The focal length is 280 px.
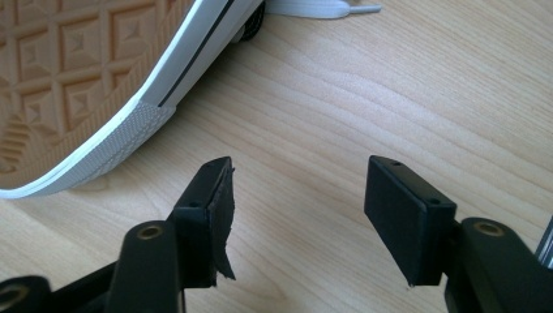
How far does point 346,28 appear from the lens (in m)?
0.167

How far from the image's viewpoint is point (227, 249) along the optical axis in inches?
6.06

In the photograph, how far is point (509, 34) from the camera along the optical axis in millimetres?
164

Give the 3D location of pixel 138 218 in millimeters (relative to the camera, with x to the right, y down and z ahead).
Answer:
(-76, 34, 157)

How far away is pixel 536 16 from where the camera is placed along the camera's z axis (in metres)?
0.165

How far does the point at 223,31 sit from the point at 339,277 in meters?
0.133

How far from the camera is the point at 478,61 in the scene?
0.163 meters

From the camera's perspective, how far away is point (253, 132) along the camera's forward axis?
161 mm

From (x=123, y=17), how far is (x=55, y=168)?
0.217 feet

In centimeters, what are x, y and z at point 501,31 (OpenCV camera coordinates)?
(13.3, -7.4, 16.5)

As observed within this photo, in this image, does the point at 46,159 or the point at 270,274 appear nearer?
the point at 46,159

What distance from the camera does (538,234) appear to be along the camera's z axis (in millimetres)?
151

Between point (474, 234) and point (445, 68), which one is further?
point (445, 68)

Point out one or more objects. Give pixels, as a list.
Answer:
- loose white lace [320, 7]

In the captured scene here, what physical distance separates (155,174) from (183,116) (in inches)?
1.42

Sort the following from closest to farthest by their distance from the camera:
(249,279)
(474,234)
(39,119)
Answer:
(474,234) → (39,119) → (249,279)

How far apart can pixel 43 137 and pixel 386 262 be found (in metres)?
0.171

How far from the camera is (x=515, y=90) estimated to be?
0.526 ft
